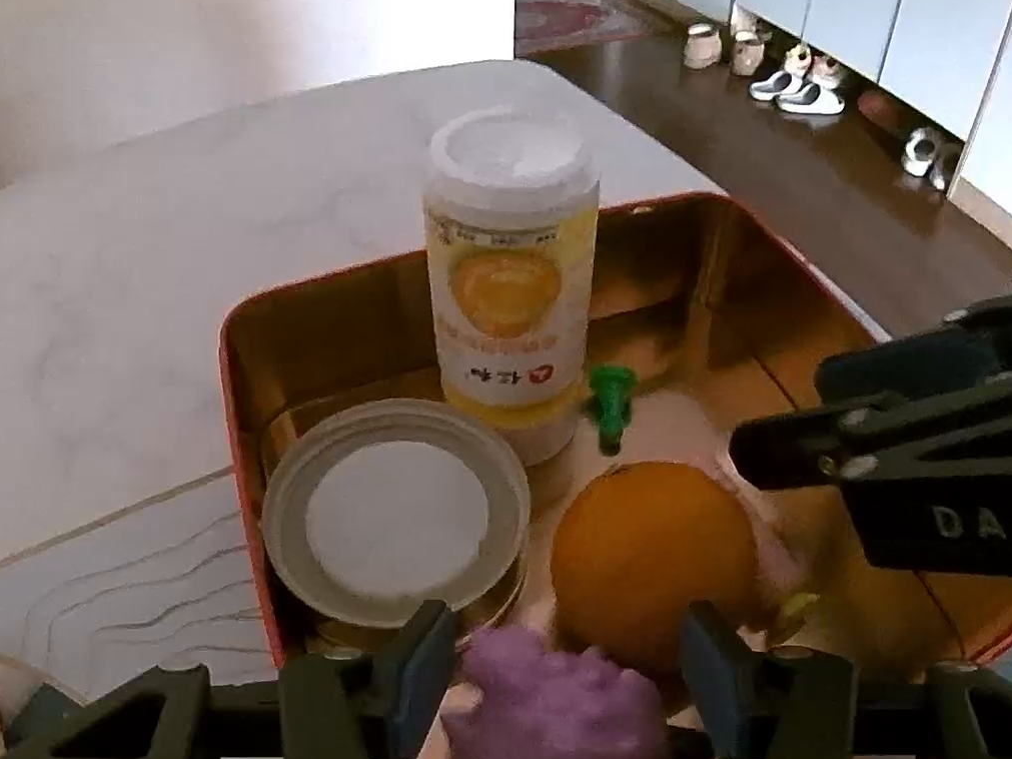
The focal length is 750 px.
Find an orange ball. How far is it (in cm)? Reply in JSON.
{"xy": [651, 541], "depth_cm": 17.6}
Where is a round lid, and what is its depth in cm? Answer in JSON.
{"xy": [506, 165], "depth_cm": 17.1}
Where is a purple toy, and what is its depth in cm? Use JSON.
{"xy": [562, 735], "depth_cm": 14.5}
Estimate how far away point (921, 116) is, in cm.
182.4
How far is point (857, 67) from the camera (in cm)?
188.5
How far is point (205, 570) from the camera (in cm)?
22.5
